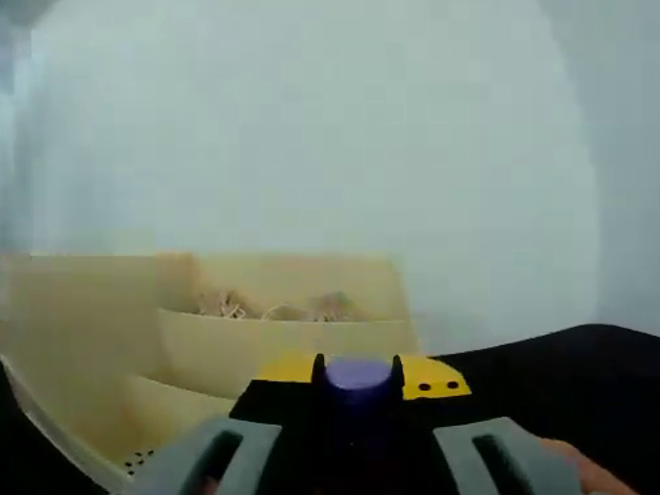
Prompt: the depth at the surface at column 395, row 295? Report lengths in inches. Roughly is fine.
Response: Somewhere near 8 inches.

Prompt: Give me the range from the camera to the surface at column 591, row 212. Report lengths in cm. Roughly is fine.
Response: Roughly 29 centimeters from the viewpoint.

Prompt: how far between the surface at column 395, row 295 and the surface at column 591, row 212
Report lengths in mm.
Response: About 385 millimeters apart.

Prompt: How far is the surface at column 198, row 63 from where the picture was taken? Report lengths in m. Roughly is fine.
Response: Depth: 0.34 meters.

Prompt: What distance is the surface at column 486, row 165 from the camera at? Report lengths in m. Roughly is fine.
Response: Looks like 0.31 meters.

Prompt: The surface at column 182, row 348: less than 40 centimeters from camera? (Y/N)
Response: Y.

